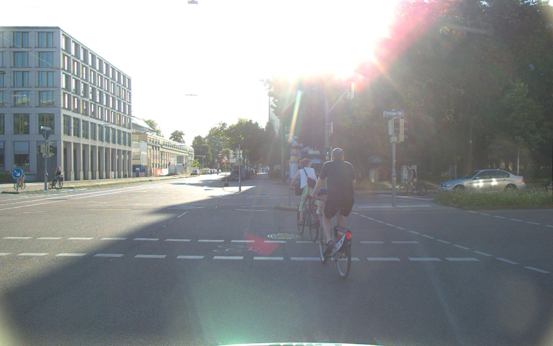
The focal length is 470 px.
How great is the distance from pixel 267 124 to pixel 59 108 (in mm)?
32897

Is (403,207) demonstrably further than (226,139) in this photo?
No

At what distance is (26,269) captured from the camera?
7012 millimetres

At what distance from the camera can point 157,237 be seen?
33.8 ft

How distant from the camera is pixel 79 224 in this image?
12.5m

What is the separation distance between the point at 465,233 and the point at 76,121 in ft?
259

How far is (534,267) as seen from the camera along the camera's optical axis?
24.4 feet

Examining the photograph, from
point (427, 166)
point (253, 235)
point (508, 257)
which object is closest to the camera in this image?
point (508, 257)

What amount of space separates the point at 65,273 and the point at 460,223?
9.86m

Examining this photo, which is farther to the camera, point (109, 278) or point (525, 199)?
point (525, 199)

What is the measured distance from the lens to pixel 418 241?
9942mm

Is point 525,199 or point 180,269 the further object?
point 525,199

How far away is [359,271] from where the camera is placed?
6.84 m

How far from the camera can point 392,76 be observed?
116 feet

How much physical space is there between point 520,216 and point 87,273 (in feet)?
40.4

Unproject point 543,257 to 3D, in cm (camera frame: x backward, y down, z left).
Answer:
(-817, 146, -460)

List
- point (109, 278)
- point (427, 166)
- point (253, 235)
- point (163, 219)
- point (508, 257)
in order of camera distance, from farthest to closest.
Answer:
point (427, 166)
point (163, 219)
point (253, 235)
point (508, 257)
point (109, 278)

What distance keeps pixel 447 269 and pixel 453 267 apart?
174 millimetres

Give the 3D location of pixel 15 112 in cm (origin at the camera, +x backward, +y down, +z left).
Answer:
(-7244, -860, 4138)

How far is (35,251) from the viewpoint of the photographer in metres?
8.40

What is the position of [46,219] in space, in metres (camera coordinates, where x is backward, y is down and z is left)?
(-13.25, 1.35, 6.69)

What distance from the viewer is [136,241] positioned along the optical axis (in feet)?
31.7

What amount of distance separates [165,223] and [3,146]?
236ft
